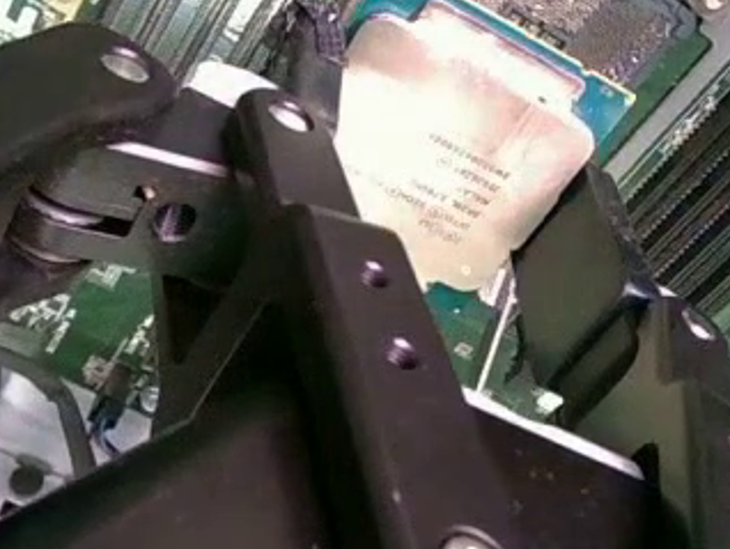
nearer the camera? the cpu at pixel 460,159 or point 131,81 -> point 131,81
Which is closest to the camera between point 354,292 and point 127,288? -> point 354,292
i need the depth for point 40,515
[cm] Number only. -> 6.2
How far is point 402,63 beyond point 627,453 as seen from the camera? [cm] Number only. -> 3.3
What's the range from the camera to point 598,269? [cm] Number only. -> 13.8
